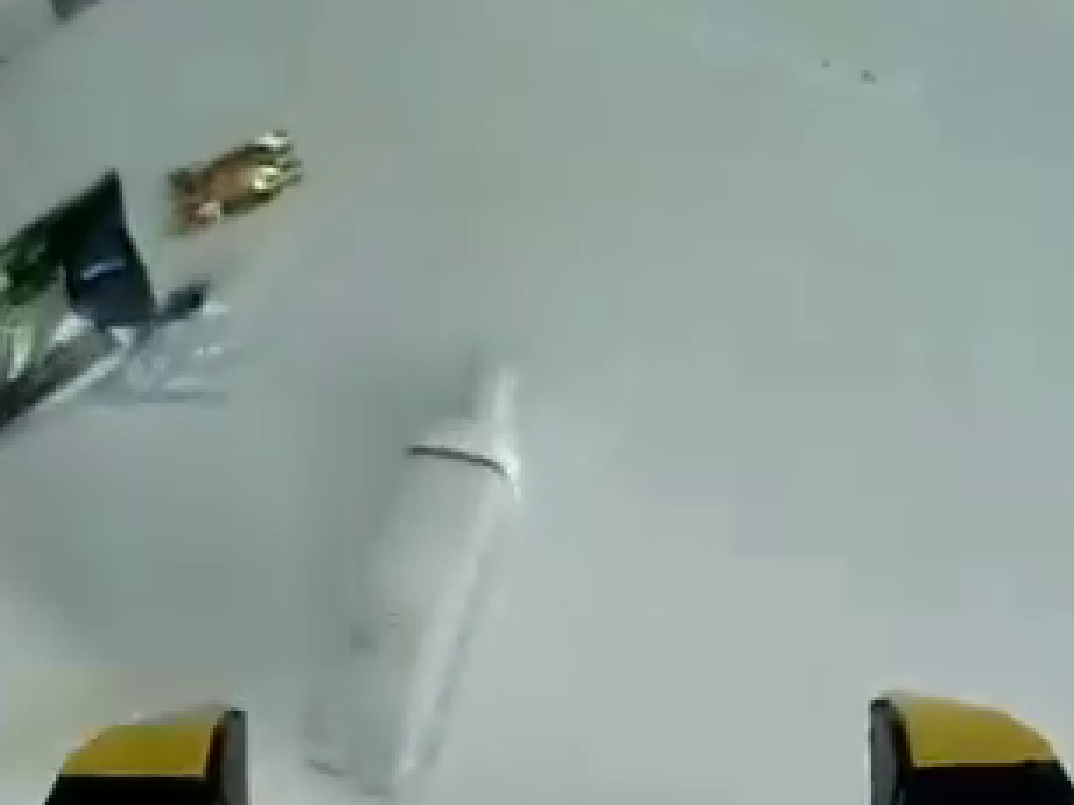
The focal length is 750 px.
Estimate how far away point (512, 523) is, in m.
0.203
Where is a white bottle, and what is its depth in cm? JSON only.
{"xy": [376, 712], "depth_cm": 14.4}
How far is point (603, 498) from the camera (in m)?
0.206
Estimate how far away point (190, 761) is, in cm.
8.2
